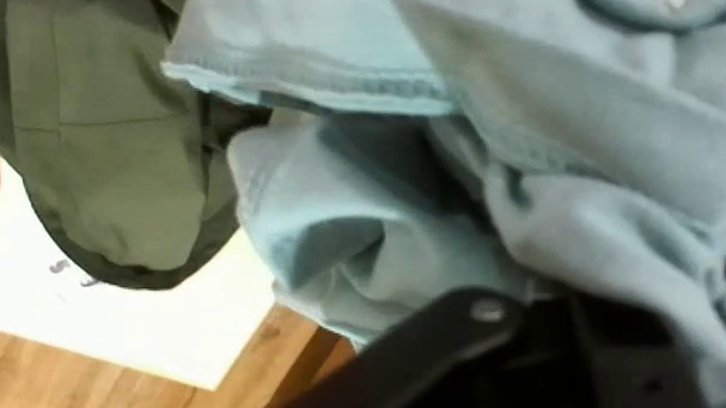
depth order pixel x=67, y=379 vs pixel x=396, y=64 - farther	pixel x=67, y=379
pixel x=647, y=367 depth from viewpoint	9.9 cm
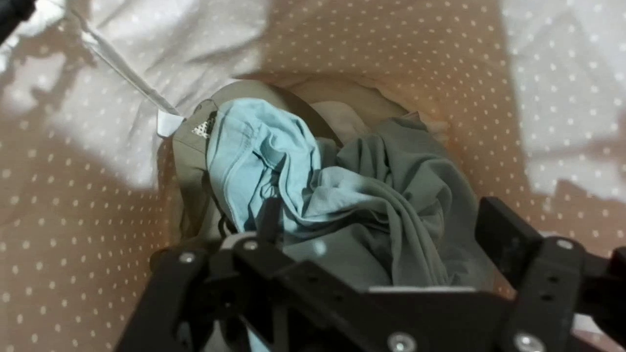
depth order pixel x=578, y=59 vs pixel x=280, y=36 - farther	pixel x=280, y=36
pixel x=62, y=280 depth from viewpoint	22.7 cm
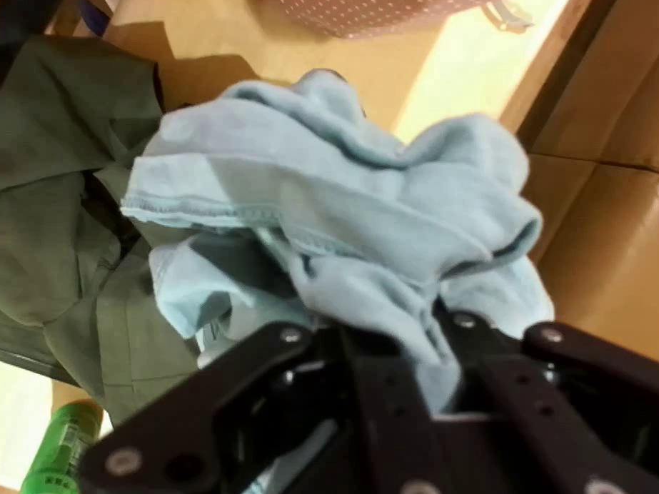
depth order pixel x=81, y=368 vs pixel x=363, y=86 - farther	pixel x=363, y=86
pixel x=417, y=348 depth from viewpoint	11.8 cm
